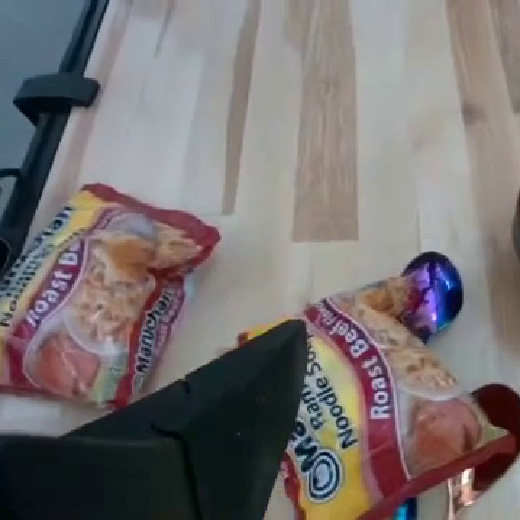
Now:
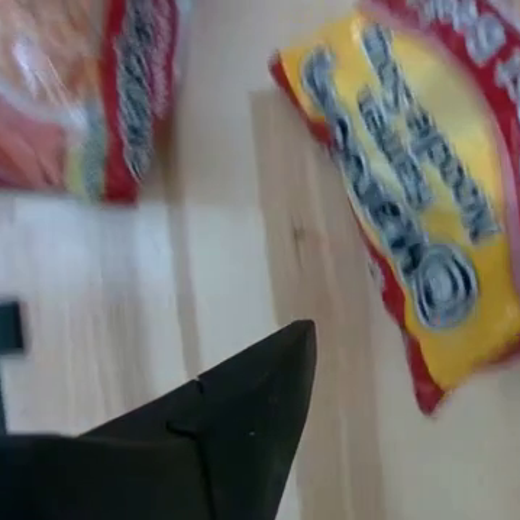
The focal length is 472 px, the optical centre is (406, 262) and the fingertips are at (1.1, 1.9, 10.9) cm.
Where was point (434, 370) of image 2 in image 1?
out of view
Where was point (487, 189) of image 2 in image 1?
[353, 421]
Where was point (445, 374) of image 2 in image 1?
out of view
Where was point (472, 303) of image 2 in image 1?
[339, 487]
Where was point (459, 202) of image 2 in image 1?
[338, 426]
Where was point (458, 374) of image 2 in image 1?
out of view
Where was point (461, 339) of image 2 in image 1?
[330, 511]
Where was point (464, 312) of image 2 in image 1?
[334, 492]
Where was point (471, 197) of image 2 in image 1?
[344, 424]
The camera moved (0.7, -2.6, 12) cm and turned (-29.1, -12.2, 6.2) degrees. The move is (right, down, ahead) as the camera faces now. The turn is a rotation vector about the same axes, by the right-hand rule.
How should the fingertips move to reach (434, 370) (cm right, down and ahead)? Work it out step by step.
Match in image 1: out of view, so can't triangulate
Estimated depth ≈ 13.2 cm
Right of the camera = (x - centre x) · depth / focal length = (434 - 406) · 13.2 / 472 = 0.8 cm
Down from the camera = (y - centre y) · depth / focal length = (370 - 262) · 13.2 / 472 = 3.0 cm
Offset = (right, down, depth) - fingertips = (0.8, 3.0, 13.2) - (1.1, 1.9, 10.9) = (-0.3, 1.1, 2.3) cm
Between the fingers? no
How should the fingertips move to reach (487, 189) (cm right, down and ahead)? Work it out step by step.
Match in image 1: (353, 421)
Lens distortion: small
Corrected for the turn = (353, 421) rotated by (29.1, 12.2, -6.2) degrees = (460, 173)
Shift in x = 460 - 487 = -27 px
Pixels from centre = 460 - 406 = 54 px
Depth = (focal length · move right - pixels from centre · move ahead) / shift = (472 · 0.7 - 54 · 12) / (-27) = (330.4 - 648) / (-27) = -317.6 / (-27) = 11.8 cm
Right of the camera = (x - centre x) · depth / focal length = (487 - 406) · 11.8 / 472 = 2.0 cm
Down from the camera = (y - centre y) · depth / focal length = (189 - 262) · 11.8 / 472 = -1.8 cm
Offset = (right, down, depth) - fingertips = (2.0, -1.8, 11.8) - (1.1, 1.9, 10.9) = (0.9, -3.7, 0.9) cm
Between the fingers? no
